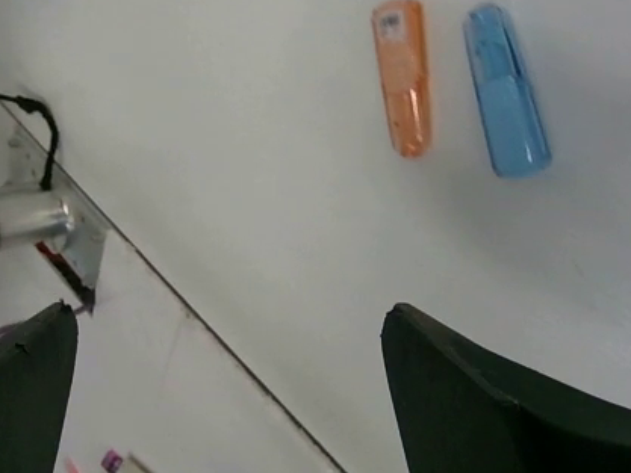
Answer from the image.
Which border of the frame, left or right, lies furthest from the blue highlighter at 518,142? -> left
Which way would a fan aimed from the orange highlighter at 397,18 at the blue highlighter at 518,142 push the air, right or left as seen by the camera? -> right
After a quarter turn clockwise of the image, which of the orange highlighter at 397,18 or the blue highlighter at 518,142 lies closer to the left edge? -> the blue highlighter
